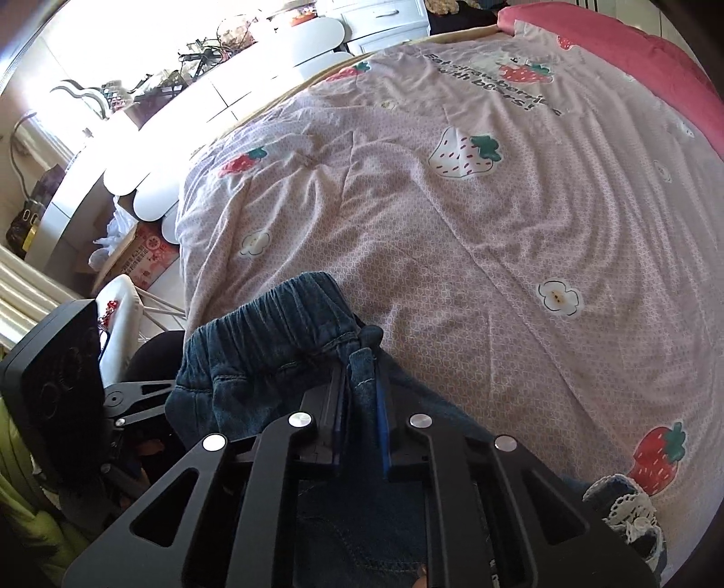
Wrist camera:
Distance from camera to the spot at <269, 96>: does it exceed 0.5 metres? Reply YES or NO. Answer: YES
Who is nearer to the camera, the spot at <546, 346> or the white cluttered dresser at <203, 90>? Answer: The spot at <546, 346>
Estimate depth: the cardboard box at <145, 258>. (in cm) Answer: 106.7 centimetres
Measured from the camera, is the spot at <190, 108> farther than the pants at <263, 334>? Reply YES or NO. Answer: YES
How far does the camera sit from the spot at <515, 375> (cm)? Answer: 14.0 centimetres
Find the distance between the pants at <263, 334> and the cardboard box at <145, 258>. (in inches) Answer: 55.0 inches
